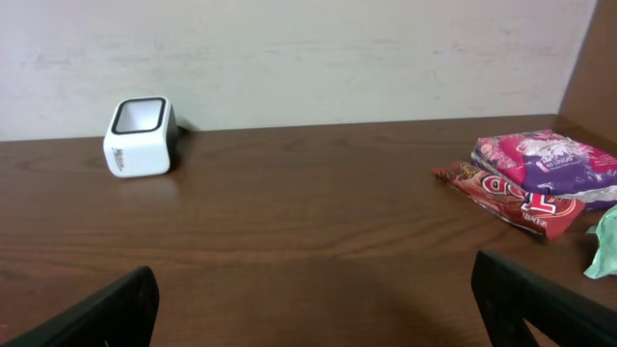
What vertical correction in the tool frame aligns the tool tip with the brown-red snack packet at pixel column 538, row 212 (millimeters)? 96 mm down
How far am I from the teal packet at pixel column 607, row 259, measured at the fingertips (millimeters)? ~337 mm
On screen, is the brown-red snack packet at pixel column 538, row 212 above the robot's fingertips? Yes
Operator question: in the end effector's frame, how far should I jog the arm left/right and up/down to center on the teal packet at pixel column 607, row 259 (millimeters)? 274 mm right, 119 mm down
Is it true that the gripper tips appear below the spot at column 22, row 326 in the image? No
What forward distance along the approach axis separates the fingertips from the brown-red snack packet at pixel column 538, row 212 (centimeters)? ~19.8 cm
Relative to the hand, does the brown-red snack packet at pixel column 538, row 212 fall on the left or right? Right
